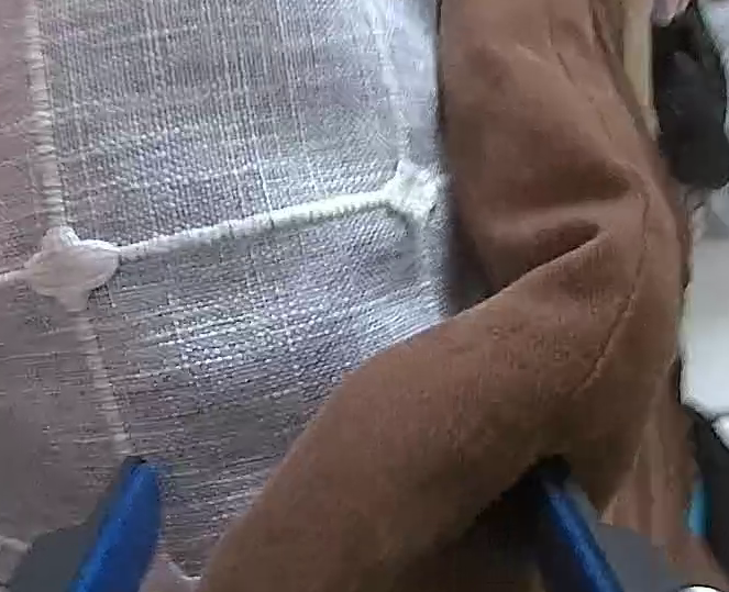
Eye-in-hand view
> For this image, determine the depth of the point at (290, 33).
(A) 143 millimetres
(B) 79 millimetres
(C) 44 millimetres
(A) 143 millimetres
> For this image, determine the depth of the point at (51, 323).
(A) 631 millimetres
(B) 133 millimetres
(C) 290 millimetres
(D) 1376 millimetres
(B) 133 millimetres
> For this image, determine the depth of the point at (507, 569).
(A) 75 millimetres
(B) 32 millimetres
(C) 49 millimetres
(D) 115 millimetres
(D) 115 millimetres
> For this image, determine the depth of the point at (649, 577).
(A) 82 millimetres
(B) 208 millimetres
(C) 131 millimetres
(A) 82 millimetres
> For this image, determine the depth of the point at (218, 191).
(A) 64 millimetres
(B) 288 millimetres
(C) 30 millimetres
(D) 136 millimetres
(D) 136 millimetres
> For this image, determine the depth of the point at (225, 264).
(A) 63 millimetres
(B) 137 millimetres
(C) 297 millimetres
(B) 137 millimetres
